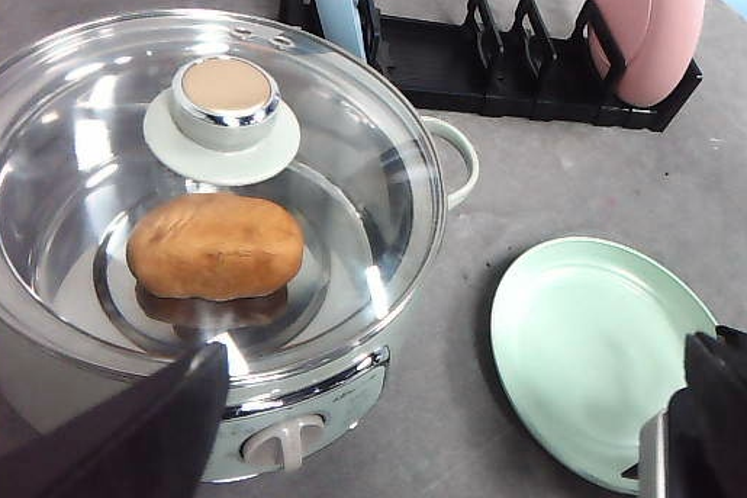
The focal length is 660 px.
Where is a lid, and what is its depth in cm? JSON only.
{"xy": [76, 174], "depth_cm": 38.5}
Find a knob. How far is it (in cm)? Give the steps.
Pixel: (279, 446)
Endpoints: (242, 456), (319, 437)
Span in the image = √((319 − 242)² + (456 − 437)²) = 79 px
Real span ≈ 3.7 cm
Distance from the camera = focal length × real span / span in the image = 660 × 3.7 / 79 = 30.9 cm
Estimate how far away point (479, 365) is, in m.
0.478
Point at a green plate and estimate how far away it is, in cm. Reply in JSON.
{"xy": [591, 320], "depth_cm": 53.3}
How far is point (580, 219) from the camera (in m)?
0.606
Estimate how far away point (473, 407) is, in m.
0.456
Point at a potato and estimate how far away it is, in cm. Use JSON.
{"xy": [205, 246], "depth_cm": 36.3}
